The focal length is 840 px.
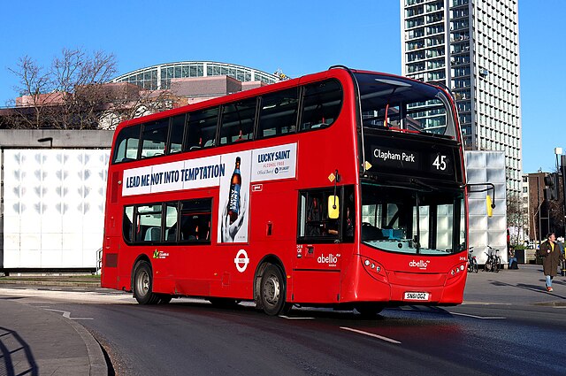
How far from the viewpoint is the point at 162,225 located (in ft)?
68.4

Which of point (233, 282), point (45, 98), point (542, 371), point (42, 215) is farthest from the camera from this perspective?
point (45, 98)

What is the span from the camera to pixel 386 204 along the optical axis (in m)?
15.4

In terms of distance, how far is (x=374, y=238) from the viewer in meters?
15.2

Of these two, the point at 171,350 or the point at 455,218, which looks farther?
the point at 455,218

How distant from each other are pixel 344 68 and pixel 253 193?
3.64 meters

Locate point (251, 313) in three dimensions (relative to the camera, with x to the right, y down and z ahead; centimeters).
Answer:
(-69, 275, 1838)

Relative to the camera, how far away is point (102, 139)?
47.5 m

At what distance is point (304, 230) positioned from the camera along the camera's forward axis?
16.3m

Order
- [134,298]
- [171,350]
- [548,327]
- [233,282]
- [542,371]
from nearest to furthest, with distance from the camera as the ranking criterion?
1. [542,371]
2. [171,350]
3. [548,327]
4. [233,282]
5. [134,298]

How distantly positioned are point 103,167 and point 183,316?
29.2 m

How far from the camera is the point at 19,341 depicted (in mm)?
11828

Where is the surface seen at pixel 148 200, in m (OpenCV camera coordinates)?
(-3.45, 0.32, 21.41)

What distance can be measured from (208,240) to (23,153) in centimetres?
2865

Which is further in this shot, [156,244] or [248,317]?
[156,244]

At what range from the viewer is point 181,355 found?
1100 cm

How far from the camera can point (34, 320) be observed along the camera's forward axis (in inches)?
605

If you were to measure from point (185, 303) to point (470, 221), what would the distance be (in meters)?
25.4

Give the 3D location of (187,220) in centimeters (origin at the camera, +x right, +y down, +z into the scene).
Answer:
(-226, 78, 1991)

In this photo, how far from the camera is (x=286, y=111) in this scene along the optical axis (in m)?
17.0

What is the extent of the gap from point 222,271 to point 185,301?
760 centimetres

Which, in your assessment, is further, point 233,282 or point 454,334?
point 233,282

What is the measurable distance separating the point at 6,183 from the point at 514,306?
1217 inches
